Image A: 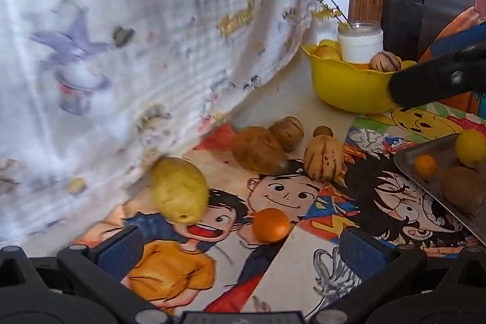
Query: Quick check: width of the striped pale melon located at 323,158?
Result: Approx. 1.8 inches.
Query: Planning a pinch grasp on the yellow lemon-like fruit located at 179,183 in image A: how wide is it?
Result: Approx. 2.1 inches.
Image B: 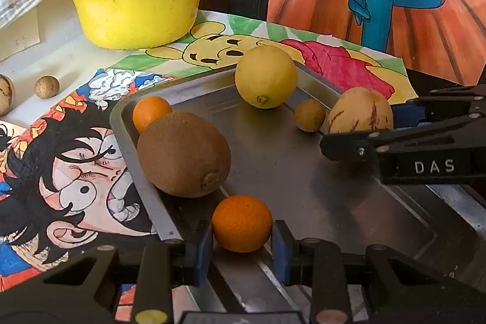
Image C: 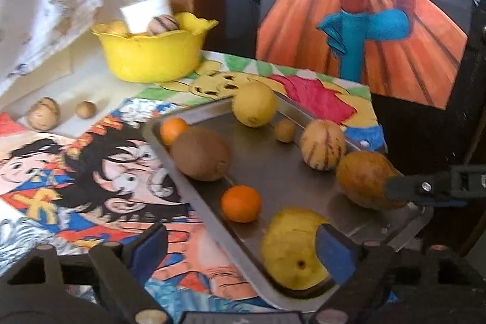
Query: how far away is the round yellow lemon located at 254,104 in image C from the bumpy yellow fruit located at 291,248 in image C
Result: Approx. 8.6 inches.
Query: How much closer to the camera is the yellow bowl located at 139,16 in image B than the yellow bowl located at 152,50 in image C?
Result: 4.3 inches.
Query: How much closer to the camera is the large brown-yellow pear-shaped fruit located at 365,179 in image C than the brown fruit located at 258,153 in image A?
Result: 3.4 inches.
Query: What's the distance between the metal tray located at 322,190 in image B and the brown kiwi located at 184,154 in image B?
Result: Approx. 3.9 inches.
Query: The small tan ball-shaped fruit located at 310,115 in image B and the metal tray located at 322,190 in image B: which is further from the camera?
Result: The small tan ball-shaped fruit.
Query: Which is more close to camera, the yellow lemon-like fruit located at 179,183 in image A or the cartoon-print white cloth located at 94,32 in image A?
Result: The cartoon-print white cloth.
